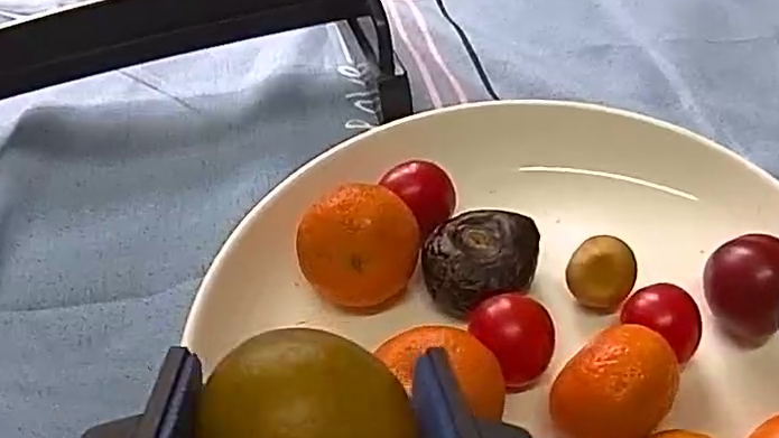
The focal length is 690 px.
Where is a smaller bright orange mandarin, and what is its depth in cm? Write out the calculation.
Position in the image: (354, 236)
Endpoints: (320, 199), (399, 293)
Span in pixels = √((399 - 320)² + (293 - 199)²) = 123 px
True span ≈ 4.4 cm
Depth = focal length · true span / span in pixels = 690 · 4.4 / 123 = 24.7 cm
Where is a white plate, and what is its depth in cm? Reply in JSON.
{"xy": [578, 166], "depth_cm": 28.3}
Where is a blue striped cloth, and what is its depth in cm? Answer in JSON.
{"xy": [6, 292], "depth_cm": 29.1}
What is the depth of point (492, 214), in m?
0.253
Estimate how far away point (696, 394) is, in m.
0.210
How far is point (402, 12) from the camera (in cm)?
43.1
